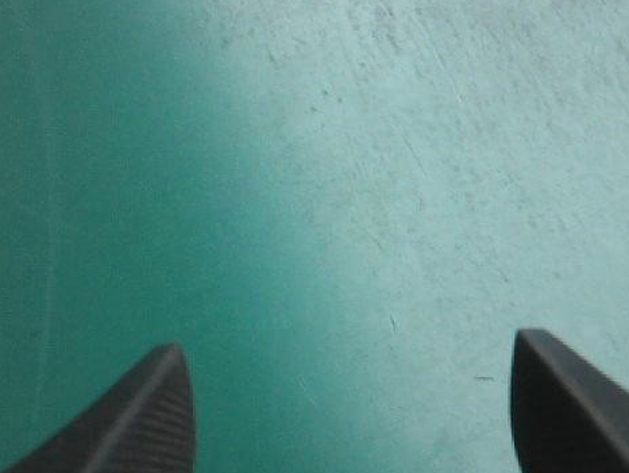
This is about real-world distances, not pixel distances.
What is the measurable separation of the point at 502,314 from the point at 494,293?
0.01 meters

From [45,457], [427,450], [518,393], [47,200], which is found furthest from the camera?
[47,200]

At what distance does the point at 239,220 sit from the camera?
378mm

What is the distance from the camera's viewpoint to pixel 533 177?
0.36m

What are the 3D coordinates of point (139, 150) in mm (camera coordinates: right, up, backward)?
(-105, 52, -406)

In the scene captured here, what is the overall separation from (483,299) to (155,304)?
0.570 ft

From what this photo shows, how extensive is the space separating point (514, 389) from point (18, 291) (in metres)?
0.33

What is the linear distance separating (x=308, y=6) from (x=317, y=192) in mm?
136

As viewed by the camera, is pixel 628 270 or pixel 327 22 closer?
pixel 628 270

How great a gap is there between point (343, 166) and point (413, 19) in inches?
4.39

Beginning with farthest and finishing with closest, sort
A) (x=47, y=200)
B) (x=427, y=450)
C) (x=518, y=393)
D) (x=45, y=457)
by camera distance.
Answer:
(x=47, y=200)
(x=427, y=450)
(x=518, y=393)
(x=45, y=457)

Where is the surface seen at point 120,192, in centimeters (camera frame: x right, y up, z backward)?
(-11.3, 2.6, -39.7)

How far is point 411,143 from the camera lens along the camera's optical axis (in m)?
0.38

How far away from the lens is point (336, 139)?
389mm

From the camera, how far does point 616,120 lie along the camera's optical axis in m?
0.36

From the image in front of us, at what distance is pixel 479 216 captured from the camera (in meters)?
0.36

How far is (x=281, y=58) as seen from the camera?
0.42m

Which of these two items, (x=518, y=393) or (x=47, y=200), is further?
(x=47, y=200)

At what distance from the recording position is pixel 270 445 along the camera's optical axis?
328 mm

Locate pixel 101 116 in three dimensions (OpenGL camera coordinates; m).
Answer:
(-0.132, 0.075, -0.420)

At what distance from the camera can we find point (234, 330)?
0.35m

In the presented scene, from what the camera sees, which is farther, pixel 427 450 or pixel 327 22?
pixel 327 22

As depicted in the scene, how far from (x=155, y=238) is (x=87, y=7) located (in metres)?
0.18
